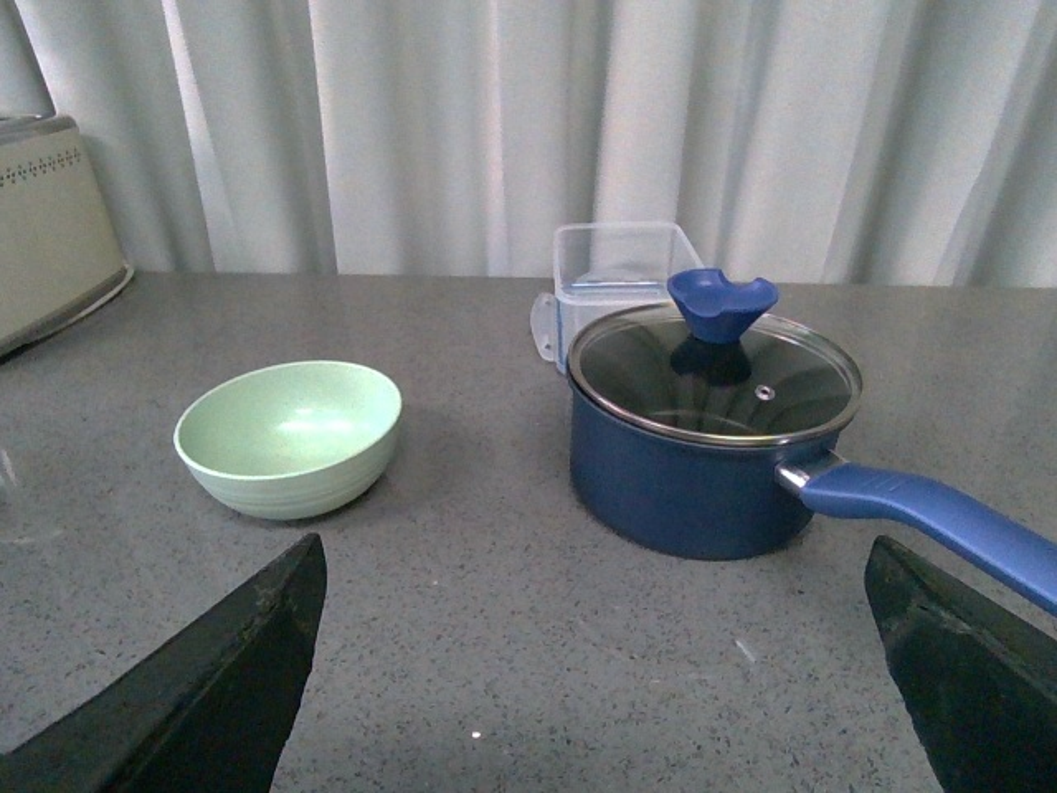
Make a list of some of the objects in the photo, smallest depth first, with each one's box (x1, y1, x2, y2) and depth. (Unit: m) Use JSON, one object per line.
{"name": "blue pot", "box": [568, 306, 1057, 616], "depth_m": 0.314}
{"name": "light green bowl", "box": [173, 360, 401, 519], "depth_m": 0.455}
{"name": "beige appliance", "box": [0, 116, 132, 355], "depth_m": 0.631}
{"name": "white curtain", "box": [0, 0, 1057, 286], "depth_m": 0.660}
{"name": "clear plastic container", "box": [530, 221, 704, 372], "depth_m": 0.732}

